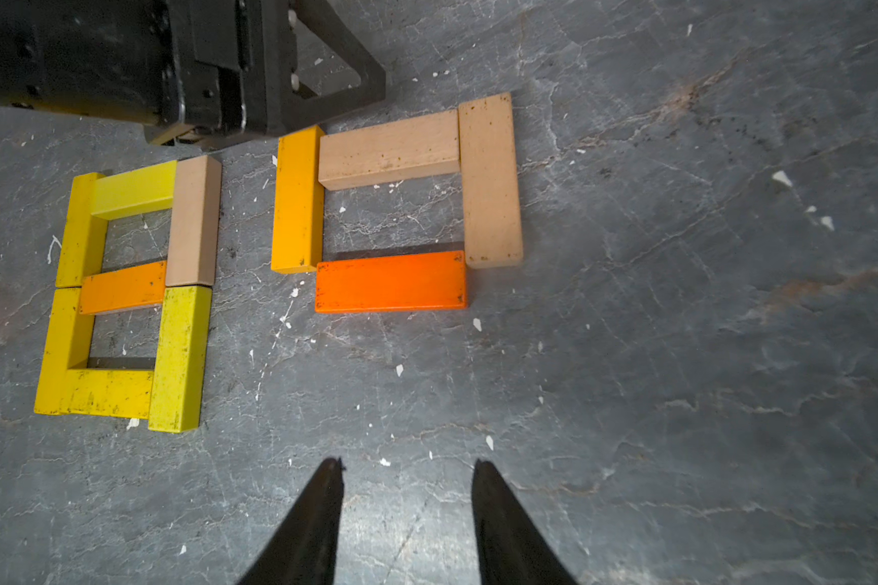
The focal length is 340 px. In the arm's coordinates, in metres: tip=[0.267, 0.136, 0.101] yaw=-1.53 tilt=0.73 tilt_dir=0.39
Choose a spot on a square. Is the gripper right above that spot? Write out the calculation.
Square: pixel (489, 188)
Where the gripper would land: (464, 422)
Error right in the image ≈ 0.019 m
Error up in the image ≈ 0.114 m
Image right, in the arm's axes = (cos(yaw), sin(yaw)) = (cos(-1.53), sin(-1.53)) = (0.041, -0.999)
Image up, in the arm's axes = (-sin(yaw), cos(yaw)) = (0.999, 0.041)
Move = error right × image right + error up × image up = 0.019 × (0.041, -0.999) + 0.114 × (0.999, 0.041) = (0.115, -0.014) m
New position = tip + move = (0.267, 0.136) + (0.115, -0.014) = (0.382, 0.122) m
Distance to move = √(0.115² + (-0.014)²) = 0.116 m
Lined up (within 0.02 m)? 0.116 ≥ 0.02, so no
